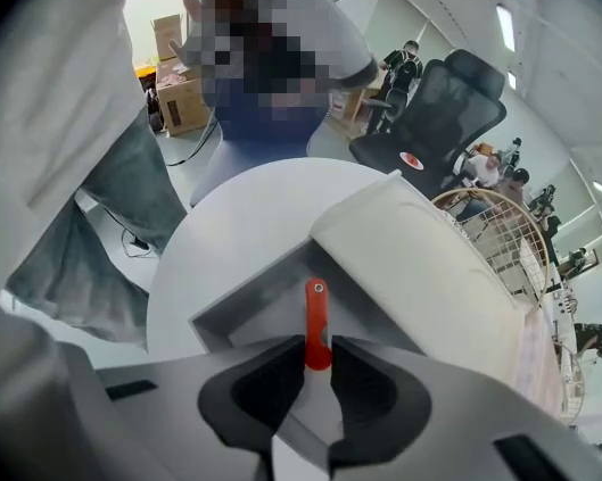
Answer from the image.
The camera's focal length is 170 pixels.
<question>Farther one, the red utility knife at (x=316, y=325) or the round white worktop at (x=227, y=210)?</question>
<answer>The round white worktop.</answer>
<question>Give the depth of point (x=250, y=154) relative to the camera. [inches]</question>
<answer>Approximately 23.8 inches.</answer>
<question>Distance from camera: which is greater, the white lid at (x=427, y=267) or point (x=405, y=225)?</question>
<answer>Point (x=405, y=225).</answer>
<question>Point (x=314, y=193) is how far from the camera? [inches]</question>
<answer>Approximately 10.1 inches.</answer>
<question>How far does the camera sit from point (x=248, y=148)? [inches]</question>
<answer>Approximately 24.5 inches.</answer>
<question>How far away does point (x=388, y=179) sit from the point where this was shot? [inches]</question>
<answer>Approximately 6.5 inches.</answer>
